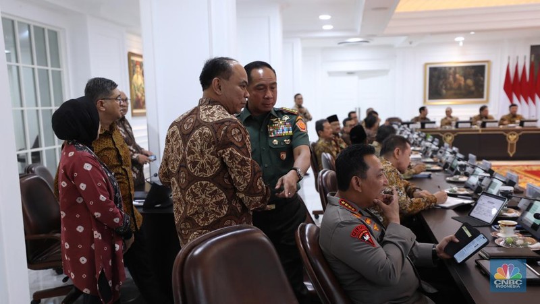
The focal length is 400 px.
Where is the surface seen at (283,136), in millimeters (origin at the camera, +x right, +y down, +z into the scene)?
(69, -78, 2018)

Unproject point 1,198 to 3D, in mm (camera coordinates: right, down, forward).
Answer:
(-578, 100, 866)

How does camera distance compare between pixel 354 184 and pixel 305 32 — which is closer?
pixel 354 184

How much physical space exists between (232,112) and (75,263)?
3.23ft

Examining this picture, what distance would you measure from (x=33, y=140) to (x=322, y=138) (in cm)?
317

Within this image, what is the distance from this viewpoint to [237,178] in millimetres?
1492

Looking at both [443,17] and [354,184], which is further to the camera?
[443,17]

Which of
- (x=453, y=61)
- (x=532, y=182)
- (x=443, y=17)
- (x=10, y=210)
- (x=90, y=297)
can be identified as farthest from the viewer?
(x=453, y=61)

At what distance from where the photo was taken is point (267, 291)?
115 centimetres

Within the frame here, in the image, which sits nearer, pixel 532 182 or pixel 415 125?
pixel 532 182

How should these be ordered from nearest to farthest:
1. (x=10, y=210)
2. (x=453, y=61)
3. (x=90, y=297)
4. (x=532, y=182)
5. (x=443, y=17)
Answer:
(x=10, y=210) < (x=90, y=297) < (x=532, y=182) < (x=443, y=17) < (x=453, y=61)

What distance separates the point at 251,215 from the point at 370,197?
1.61 ft

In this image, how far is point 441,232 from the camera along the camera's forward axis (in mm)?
2055

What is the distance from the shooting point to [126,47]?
247 inches

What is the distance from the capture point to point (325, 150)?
168 inches

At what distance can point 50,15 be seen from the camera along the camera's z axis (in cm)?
464

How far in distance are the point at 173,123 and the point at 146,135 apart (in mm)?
5464

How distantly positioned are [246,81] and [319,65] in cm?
1087

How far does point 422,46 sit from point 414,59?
420mm

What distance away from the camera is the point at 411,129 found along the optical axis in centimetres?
795

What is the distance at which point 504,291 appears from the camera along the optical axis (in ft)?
4.48

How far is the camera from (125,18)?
18.6ft

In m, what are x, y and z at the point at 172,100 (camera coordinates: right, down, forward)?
(-0.72, -0.38, 2.96)
